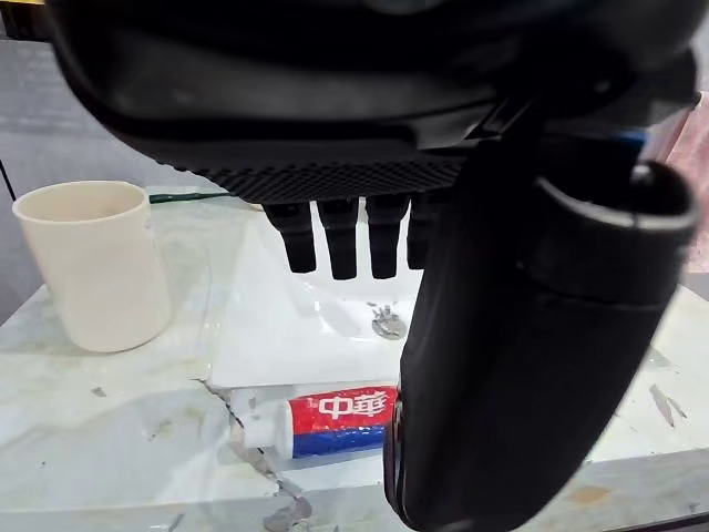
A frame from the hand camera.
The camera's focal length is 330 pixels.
Query: am i right that the spot at pixel 575,386 is further from camera than the spot at pixel 130,406
True or false?
Result: False
Query: In this photo, does the spot at pixel 214,507 lie less than 12 centimeters from the point the shot was taken from? True or false?
Result: False
Query: is the spot at pixel 572,444 more distant from the lens than the spot at pixel 135,371
True or false?
Result: False
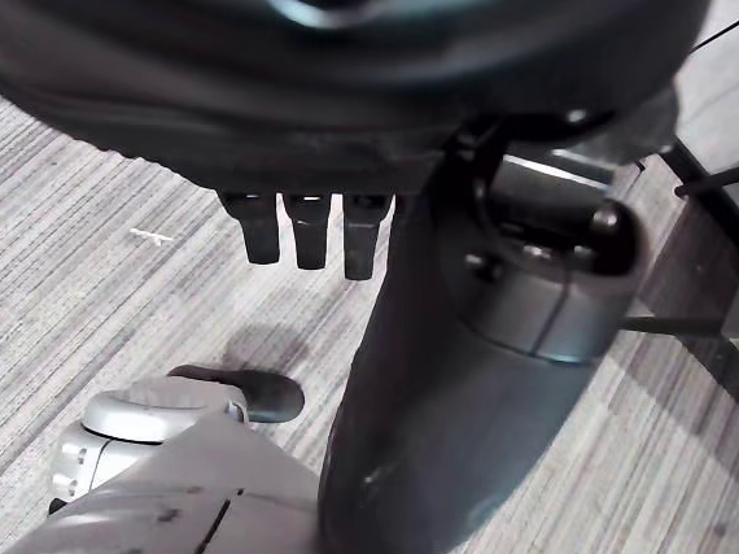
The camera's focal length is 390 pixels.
Query: am i right that the spot at pixel 188,213 is further from camera than the spot at pixel 407,440
True or false?
Result: True
Query: In this photo, does the spot at pixel 473,83 lie less than 9 centimeters from the point the shot was taken from? True or false?
Result: True
Query: is the spot at pixel 55,275 more distant from the lens than the spot at pixel 215,168
True or false?
Result: True
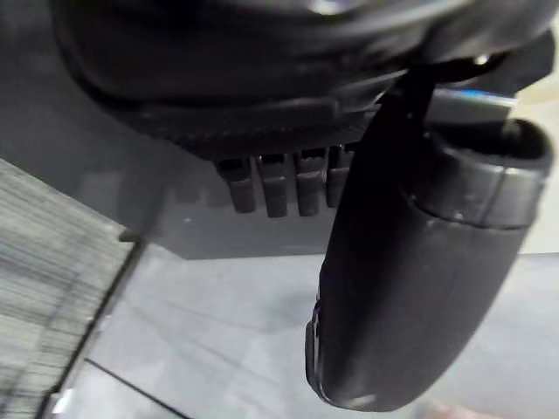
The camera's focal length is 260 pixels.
Query: am i right that the spot at pixel 375,364 is further from camera than the spot at pixel 513,183
True or false?
Result: True
Query: In this photo, does the spot at pixel 269,184 lie less than 7.6 centimeters from the point the shot was taken from? True or false?
Result: False
Query: is the spot at pixel 272,134 more distant from the lens than the spot at pixel 58,73
True or false?
Result: False
